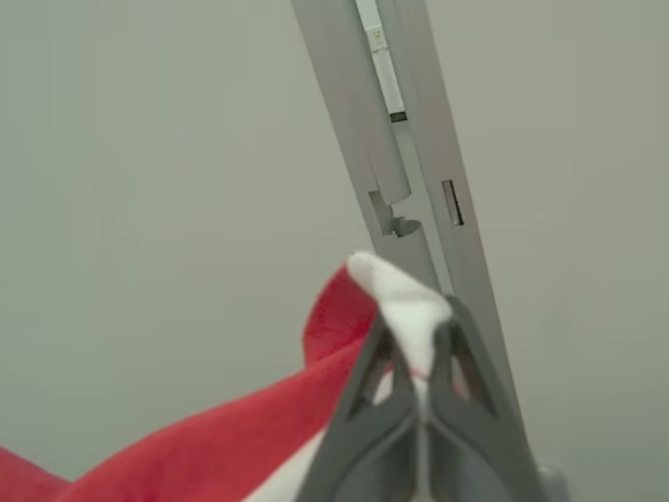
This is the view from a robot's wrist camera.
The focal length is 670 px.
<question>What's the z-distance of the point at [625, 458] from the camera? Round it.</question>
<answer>50 cm</answer>
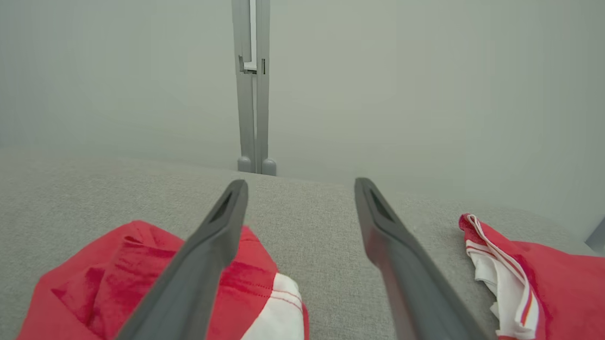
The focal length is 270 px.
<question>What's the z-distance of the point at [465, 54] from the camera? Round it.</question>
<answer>56 cm</answer>
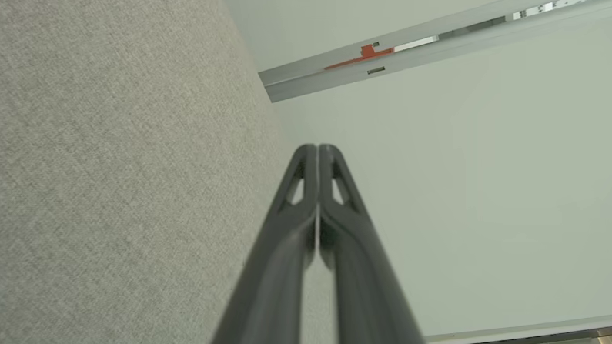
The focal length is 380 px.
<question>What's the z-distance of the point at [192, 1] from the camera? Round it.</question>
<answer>31 cm</answer>
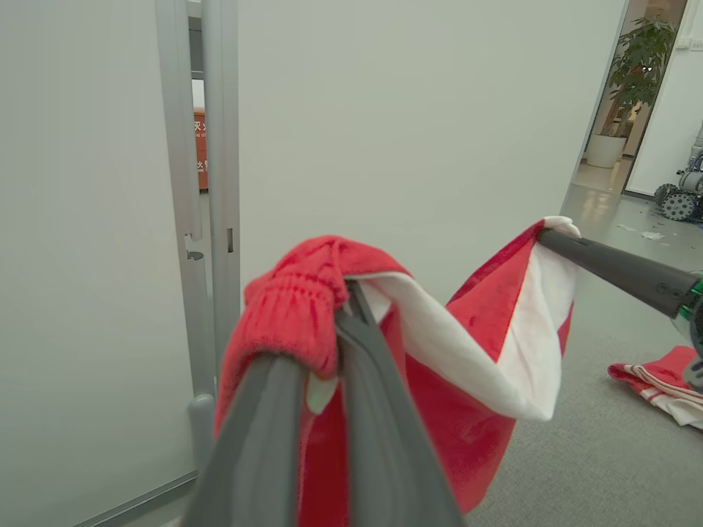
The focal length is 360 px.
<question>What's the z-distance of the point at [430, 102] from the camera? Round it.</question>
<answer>59 cm</answer>
